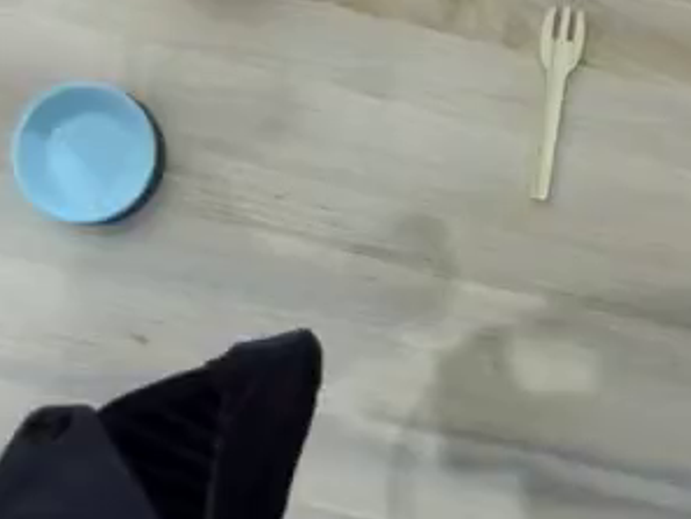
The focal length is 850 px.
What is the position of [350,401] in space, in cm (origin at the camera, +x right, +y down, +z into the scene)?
(0.3, 8.1, 49.1)

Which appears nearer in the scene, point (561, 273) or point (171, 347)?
point (561, 273)

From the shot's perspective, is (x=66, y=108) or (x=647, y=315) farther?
(x=66, y=108)

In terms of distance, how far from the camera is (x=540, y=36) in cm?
48.5

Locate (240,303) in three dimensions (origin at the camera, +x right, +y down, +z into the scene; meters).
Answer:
(-0.057, 0.026, 0.504)

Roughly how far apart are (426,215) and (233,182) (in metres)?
0.11

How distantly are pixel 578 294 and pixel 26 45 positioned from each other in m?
0.34

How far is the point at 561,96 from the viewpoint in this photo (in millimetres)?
479

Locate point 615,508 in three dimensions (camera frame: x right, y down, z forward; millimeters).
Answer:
(153, 143, 463)

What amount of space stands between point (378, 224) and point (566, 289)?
0.376 ft

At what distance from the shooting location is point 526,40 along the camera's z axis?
48.8 centimetres

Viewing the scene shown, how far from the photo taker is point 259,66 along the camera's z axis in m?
0.51

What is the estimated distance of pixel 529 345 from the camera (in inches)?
18.76

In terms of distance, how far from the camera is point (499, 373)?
18.83 inches

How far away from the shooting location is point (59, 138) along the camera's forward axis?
52.2 centimetres

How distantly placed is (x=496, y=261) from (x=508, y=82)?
10.4cm

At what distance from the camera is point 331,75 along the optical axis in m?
0.50

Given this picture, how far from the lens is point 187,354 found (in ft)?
1.66

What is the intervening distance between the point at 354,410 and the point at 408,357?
0.04 m

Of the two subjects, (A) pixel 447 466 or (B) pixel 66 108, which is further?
(B) pixel 66 108
